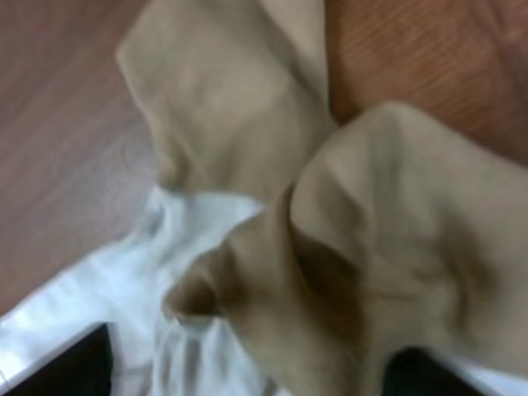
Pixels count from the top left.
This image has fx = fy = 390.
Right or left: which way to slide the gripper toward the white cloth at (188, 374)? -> left
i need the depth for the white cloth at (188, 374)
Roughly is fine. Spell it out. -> fourteen centimetres
